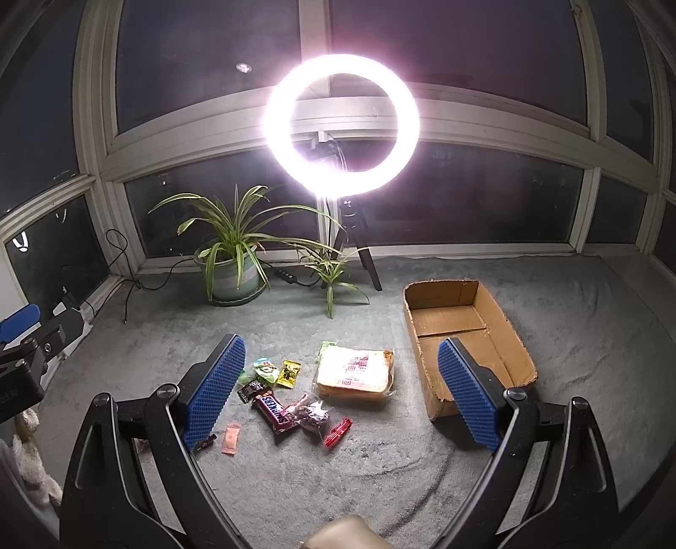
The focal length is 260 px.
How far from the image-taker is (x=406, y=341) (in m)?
0.441

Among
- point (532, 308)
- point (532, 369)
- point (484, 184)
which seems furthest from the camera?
point (484, 184)

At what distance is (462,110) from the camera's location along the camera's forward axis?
18.11 inches

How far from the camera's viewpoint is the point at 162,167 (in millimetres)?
561

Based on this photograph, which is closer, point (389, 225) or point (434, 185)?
point (434, 185)

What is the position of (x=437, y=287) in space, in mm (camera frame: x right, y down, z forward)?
(192, 39, 485)

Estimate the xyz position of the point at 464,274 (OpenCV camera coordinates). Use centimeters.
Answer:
(31.8, 1.7, 60.9)

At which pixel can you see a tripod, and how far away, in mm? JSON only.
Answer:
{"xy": [362, 243], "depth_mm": 536}

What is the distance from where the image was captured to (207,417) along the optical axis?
0.240ft

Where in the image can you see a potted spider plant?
[235, 275]

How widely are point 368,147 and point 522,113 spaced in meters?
0.454

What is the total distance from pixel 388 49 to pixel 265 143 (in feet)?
1.216

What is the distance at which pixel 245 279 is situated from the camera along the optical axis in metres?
0.543

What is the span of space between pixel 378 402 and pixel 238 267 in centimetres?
34.0

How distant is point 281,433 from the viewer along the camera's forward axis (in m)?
0.301

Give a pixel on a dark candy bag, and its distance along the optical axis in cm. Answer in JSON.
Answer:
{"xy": [315, 416], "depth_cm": 30.7}

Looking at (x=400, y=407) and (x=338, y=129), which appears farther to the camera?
(x=338, y=129)

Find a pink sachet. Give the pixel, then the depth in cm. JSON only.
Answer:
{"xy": [231, 439], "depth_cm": 28.3}

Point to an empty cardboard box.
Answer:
(465, 334)

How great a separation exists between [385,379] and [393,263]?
37.9cm

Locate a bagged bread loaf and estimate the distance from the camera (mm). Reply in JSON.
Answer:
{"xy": [356, 374], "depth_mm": 353}

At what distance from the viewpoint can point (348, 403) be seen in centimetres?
34.2

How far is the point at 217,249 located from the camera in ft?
1.604
